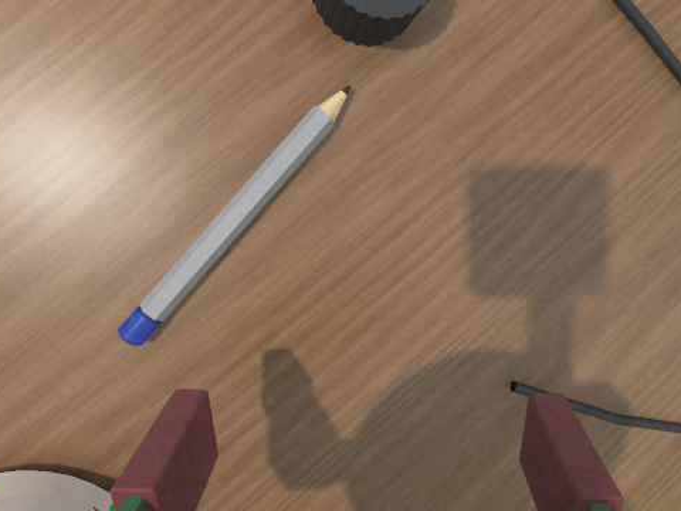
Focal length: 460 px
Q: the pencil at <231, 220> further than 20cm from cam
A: No
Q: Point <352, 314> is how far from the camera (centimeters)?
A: 17.3cm
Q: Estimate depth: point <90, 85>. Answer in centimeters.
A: 15.1cm
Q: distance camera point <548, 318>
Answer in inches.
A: 7.3in
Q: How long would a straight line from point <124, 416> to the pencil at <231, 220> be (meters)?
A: 0.079m
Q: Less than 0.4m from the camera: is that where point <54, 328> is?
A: Yes
